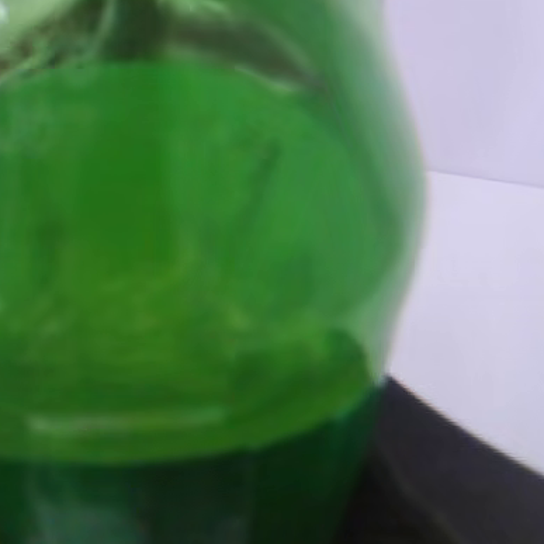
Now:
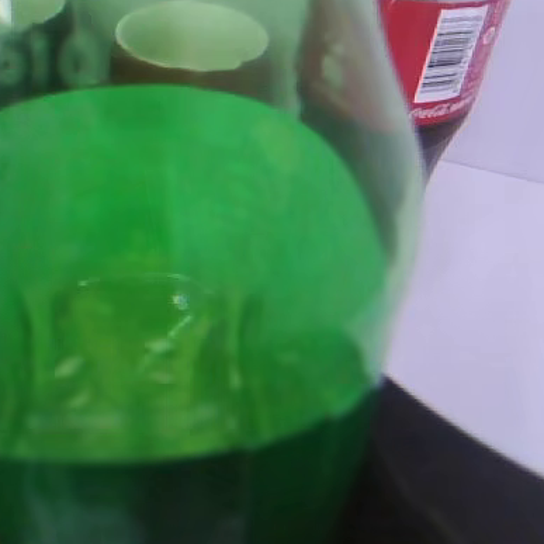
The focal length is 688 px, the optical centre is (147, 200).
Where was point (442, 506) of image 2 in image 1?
on the gripper
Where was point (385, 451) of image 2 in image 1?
on the gripper
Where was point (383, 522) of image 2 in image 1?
on the gripper
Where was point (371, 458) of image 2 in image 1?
on the gripper
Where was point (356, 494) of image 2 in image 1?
on the gripper
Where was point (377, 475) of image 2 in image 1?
on the gripper
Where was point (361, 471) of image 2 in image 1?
on the gripper
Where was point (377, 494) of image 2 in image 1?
on the gripper
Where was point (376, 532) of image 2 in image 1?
on the gripper
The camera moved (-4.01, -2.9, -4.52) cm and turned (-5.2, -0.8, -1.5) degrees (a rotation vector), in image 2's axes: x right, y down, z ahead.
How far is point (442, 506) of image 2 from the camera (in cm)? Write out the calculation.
Same point in image 1: it moves with the camera, so can't triangulate
Depth by eye: about 6.2 cm
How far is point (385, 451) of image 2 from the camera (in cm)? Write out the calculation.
Same point in image 1: it moves with the camera, so can't triangulate
Depth by eye: about 7.3 cm
